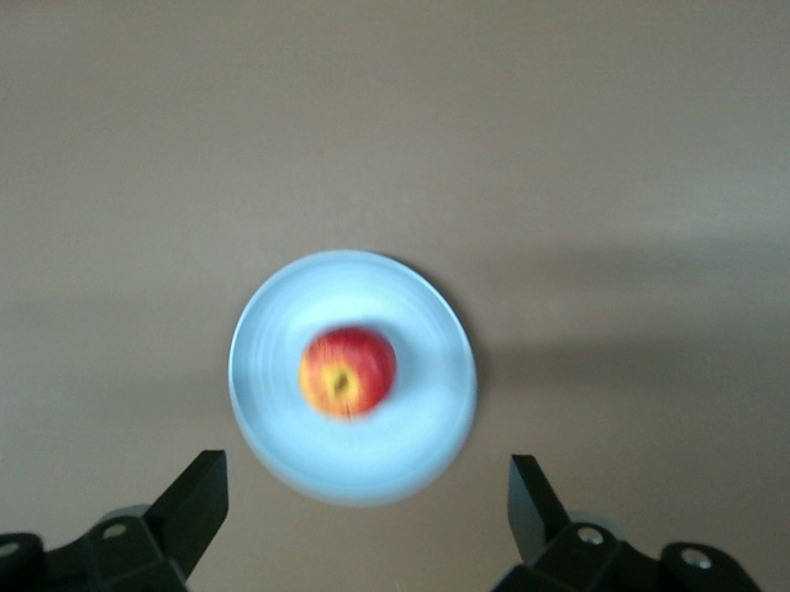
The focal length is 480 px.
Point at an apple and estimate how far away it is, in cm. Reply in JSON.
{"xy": [347, 371], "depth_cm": 33.6}
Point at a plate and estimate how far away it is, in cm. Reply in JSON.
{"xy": [358, 463], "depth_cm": 39.7}
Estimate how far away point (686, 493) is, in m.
0.375
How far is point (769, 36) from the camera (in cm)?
34.3
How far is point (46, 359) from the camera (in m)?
0.443
